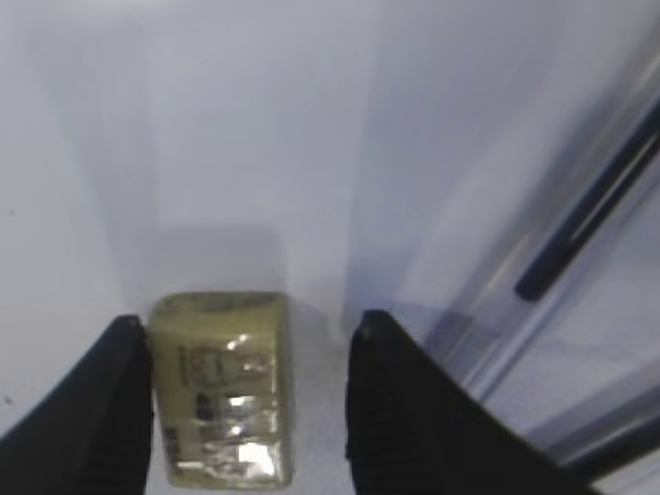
The left-right offset of the pen with respect to the end effector is 2.2 inches to the right.
The end effector reaches the yellowish eraser with its fingertips after moving 0.2 inches to the left, 0.3 inches down and 0.2 inches back.
In the gripper frame, the vertical correction needed to align with the pen is 1.0 inches up.
